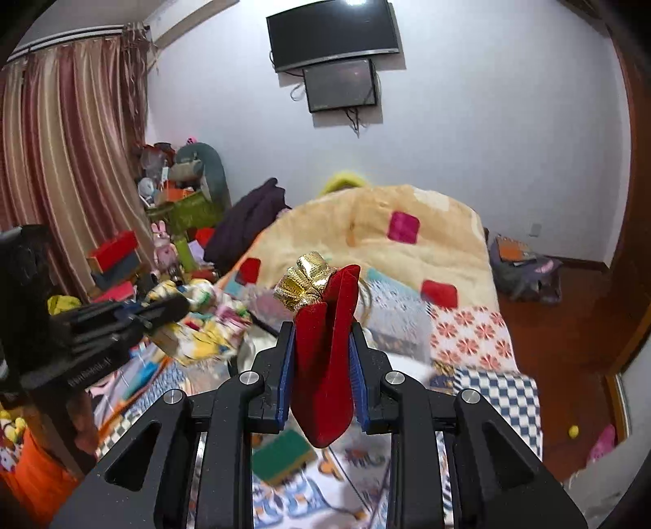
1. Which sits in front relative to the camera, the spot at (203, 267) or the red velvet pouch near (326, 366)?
the red velvet pouch near (326, 366)
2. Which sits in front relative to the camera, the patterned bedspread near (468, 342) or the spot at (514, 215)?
the patterned bedspread near (468, 342)
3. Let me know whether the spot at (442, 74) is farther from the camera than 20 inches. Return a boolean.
true
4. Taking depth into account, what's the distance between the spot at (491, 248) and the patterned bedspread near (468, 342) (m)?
about 1.208 meters
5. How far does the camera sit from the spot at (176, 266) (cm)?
about 106.2 centimeters
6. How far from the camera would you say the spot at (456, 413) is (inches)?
about 2.4 inches
